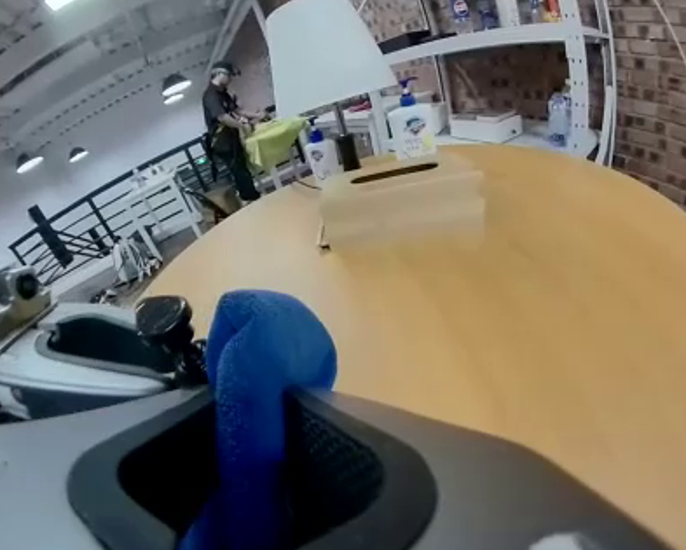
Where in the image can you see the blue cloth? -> (x=250, y=467)
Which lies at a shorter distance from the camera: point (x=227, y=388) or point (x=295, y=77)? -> Point (x=227, y=388)
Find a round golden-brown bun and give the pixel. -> I'd need a view that shows the round golden-brown bun, and this one doesn't.
